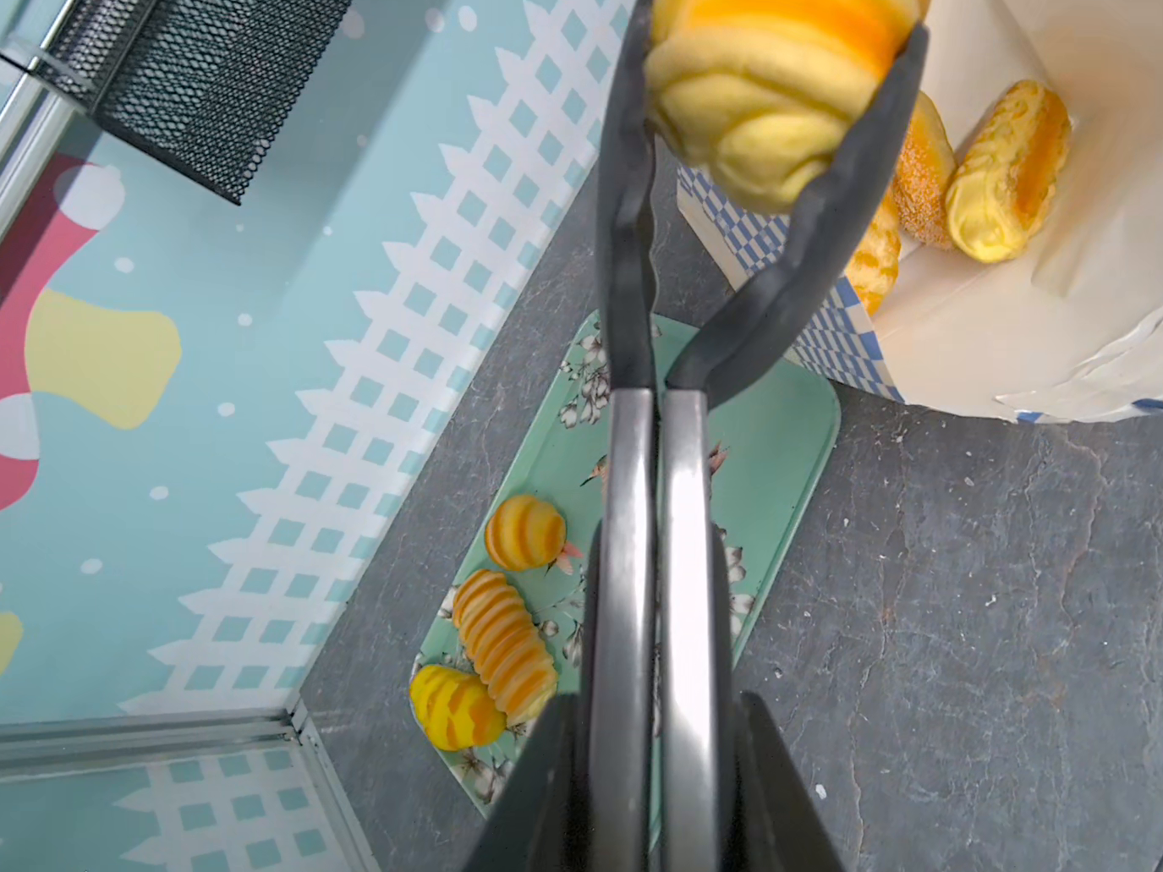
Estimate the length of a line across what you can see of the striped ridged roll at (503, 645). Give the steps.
Actual span ≈ 6.4 cm
Edge pixels: (472, 661), (537, 629)
Span in pixels = √((537 - 472)² + (661 - 629)²) = 72 px
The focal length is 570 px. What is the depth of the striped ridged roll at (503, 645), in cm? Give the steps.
Distance from the camera = focal length · actual span / span in pixels = 570 · 6.4 / 72 = 50.7 cm
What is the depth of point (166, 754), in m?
0.63
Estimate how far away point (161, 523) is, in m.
0.58
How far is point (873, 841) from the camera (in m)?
0.36
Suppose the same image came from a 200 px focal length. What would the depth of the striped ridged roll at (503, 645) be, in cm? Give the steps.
Distance from the camera = focal length · actual span / span in pixels = 200 · 6.4 / 72 = 17.8 cm
